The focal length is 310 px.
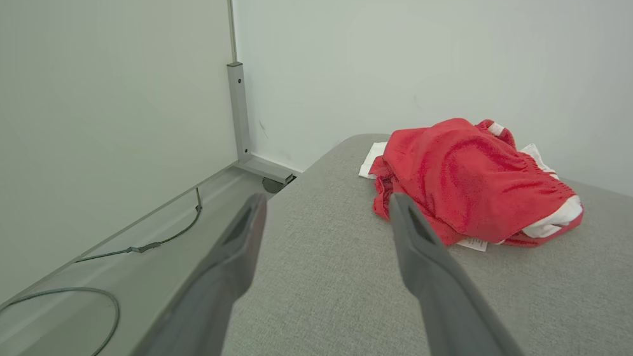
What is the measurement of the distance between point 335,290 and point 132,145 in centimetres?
57.0

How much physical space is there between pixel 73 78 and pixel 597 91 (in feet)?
2.928

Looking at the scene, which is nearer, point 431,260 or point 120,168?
point 431,260

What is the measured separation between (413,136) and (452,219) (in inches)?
3.99

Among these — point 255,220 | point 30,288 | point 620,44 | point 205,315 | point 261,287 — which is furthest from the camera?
point 30,288

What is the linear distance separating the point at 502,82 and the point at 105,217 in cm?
83.3

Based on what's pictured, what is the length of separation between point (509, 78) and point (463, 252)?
0.430 m

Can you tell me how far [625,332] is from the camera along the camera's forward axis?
23.5cm

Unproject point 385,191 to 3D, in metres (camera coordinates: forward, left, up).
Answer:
(0.343, -0.075, -0.014)

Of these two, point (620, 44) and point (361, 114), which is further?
point (361, 114)

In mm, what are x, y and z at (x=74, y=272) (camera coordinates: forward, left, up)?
(666, 516, -202)

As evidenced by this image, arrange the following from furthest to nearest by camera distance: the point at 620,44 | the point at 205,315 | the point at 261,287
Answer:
1. the point at 620,44
2. the point at 261,287
3. the point at 205,315

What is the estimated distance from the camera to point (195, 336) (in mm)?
63

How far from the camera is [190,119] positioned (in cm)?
76.1

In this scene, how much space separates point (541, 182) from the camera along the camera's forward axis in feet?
0.863

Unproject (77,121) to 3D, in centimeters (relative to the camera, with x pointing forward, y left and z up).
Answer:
(54.2, 41.8, 9.9)

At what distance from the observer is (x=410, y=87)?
66.9 cm

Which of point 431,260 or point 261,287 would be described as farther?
point 261,287

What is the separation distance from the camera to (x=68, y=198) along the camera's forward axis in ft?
1.862

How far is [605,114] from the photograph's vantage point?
0.515 m

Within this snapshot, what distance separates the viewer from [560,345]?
0.231 meters

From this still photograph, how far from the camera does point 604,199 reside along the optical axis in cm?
38.9

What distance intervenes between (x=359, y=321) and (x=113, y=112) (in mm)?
593
